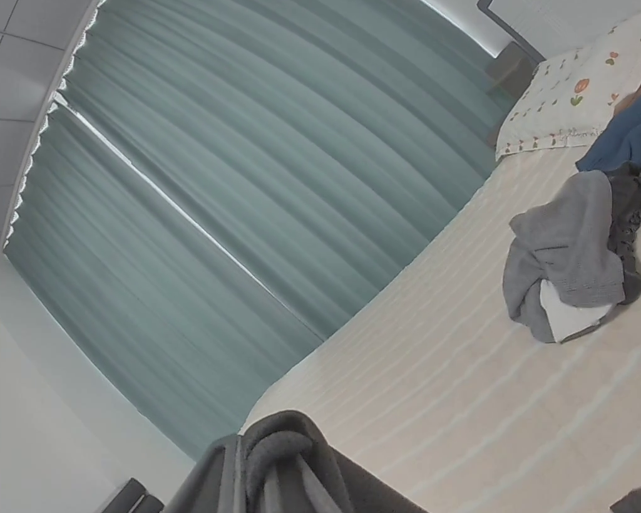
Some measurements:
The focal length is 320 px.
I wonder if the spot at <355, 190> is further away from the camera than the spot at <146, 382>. Nope
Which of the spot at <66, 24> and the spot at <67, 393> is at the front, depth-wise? The spot at <66, 24> is closer to the camera.
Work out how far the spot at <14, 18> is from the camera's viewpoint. Around 3.5 feet.
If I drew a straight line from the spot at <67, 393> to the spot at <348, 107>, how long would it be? Somewhere around 8.9 feet.
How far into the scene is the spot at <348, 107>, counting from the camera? I'd say 5.2 feet.
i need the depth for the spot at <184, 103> About 5.4 feet from the camera.
